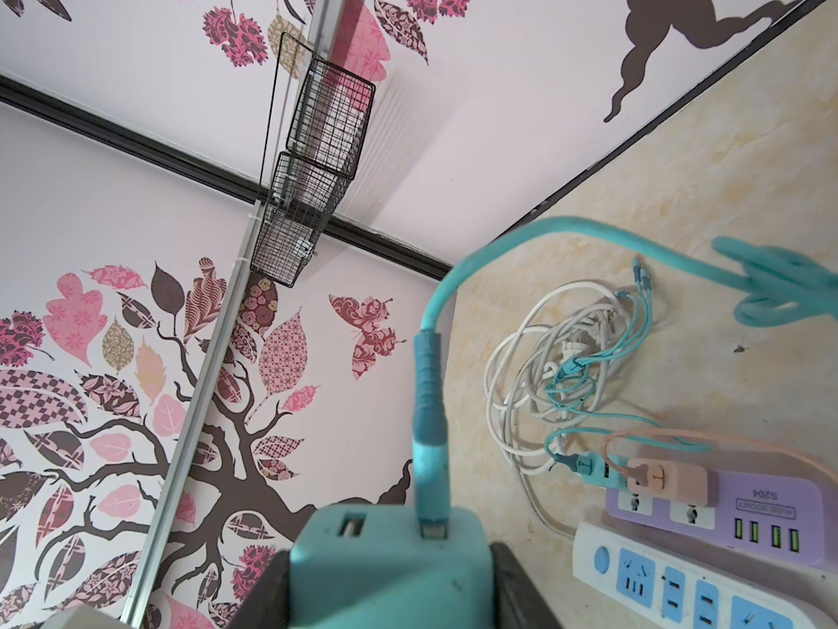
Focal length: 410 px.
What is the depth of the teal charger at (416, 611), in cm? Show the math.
True size ≈ 3.9 cm
Edges: (289, 611), (493, 611)
Size in pixels = 493 - 289 = 204 px
Distance = focal length * true size / size in pixels = 410 * 3.9 / 204 = 7.8 cm
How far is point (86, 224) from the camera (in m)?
0.733
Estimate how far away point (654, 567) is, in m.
0.335
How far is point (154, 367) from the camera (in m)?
0.722
